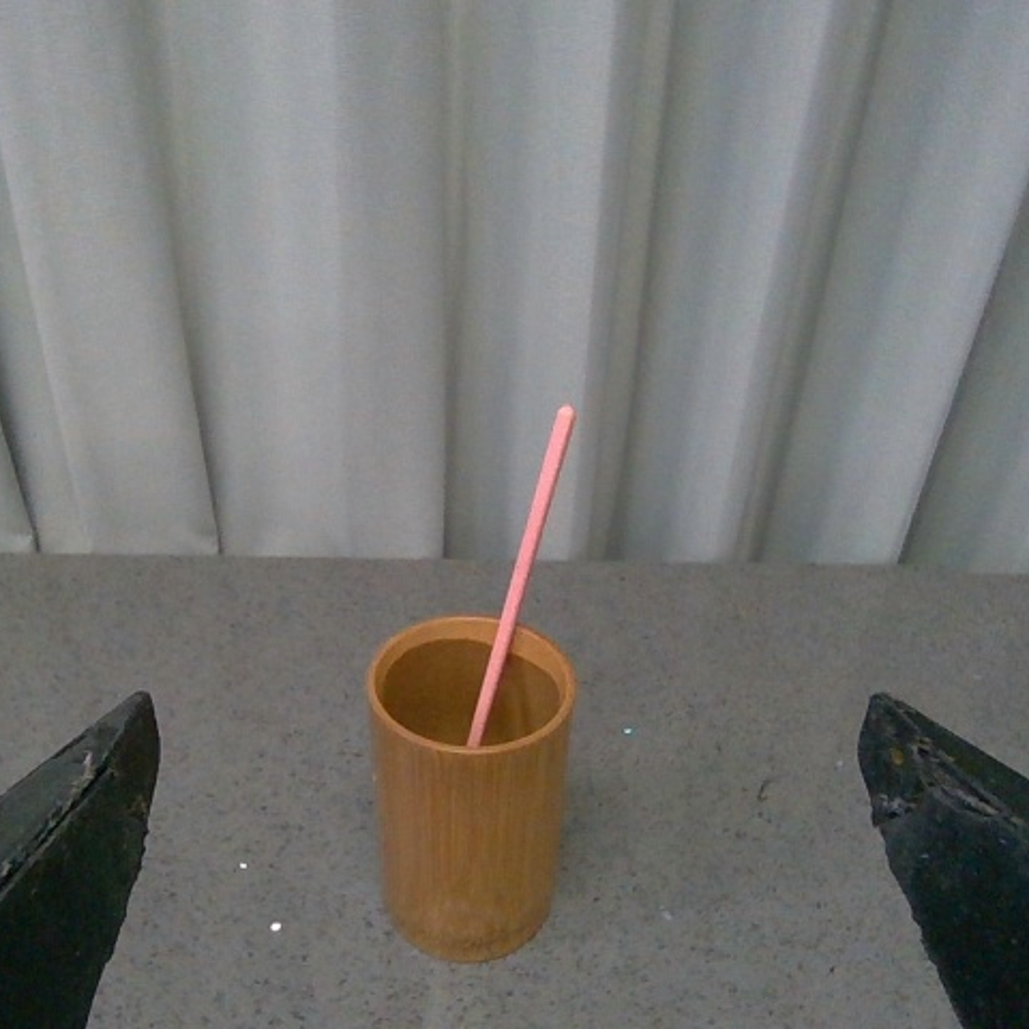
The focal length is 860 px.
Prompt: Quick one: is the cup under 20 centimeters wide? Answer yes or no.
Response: Yes.

